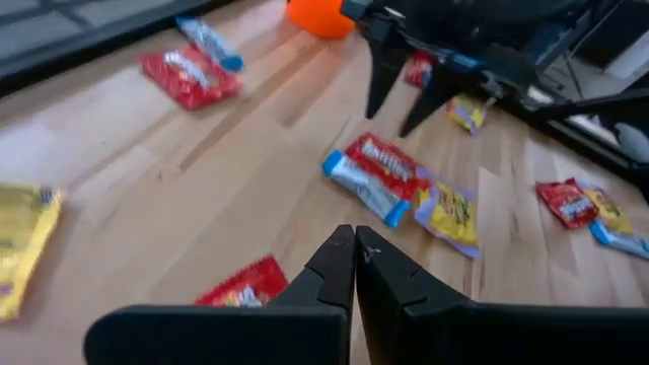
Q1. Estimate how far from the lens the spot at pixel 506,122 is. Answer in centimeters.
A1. 54.6 centimeters

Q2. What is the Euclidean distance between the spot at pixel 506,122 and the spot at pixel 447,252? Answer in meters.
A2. 0.342 meters

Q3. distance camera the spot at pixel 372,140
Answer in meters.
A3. 0.365 meters

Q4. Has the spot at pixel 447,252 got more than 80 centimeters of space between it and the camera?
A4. No

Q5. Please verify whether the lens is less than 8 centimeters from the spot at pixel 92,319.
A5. No

